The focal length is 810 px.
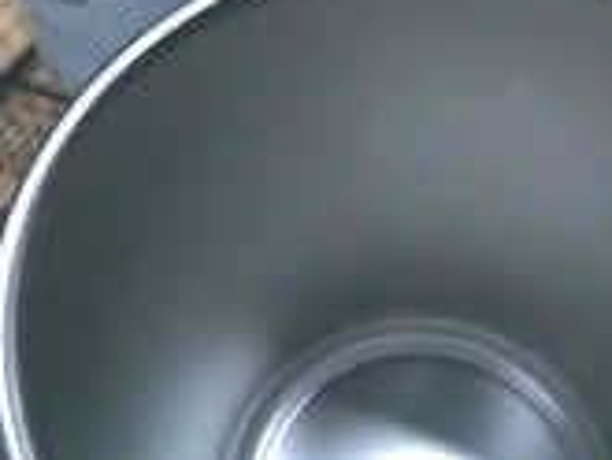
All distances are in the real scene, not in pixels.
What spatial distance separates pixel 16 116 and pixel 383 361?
306 millimetres

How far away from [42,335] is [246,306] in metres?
0.032

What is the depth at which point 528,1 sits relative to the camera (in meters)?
0.086

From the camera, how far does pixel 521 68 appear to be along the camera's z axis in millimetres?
90

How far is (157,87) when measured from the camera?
8.3cm

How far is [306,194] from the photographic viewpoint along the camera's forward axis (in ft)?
0.325

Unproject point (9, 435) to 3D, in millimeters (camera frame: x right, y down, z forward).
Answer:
(-23, 16, 65)

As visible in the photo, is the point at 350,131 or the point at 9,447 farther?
the point at 350,131

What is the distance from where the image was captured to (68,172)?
0.077m

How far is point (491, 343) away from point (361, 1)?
0.054 meters

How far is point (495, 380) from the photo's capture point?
116mm

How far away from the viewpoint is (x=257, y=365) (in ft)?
0.354

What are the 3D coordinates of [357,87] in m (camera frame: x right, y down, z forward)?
(0.006, -0.017, 0.093)

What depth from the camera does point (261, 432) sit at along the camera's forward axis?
0.363ft

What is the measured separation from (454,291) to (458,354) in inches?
0.44

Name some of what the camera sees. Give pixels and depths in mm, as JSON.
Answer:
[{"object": "cup", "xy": [476, 298], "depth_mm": 112}]

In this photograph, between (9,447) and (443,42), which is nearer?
(9,447)

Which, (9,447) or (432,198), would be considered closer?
(9,447)
